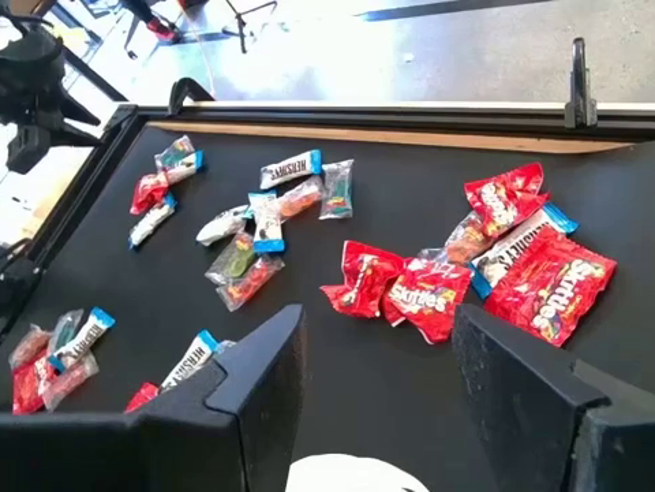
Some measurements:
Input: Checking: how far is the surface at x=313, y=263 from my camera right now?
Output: 18.3 inches.
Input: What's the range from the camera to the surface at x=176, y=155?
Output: 26.6 inches.
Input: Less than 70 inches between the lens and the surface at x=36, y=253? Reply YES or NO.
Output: YES.
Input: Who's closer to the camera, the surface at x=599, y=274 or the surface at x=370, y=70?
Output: The surface at x=599, y=274.
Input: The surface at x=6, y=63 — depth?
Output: 18.3 inches.
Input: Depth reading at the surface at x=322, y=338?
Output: 16.4 inches.
